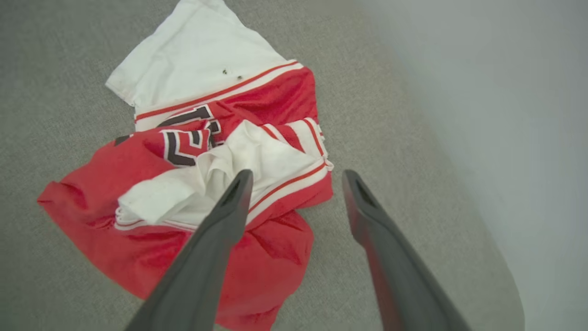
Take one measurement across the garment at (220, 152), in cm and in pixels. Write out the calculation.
True size ≈ 24.3 cm
Opposite edges: (137, 295), (278, 54)
Apparent size = √((278 − 137)² + (295 − 54)²) = 279 px
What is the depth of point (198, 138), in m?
0.152
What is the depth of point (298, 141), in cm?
19.3
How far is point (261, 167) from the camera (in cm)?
16.7
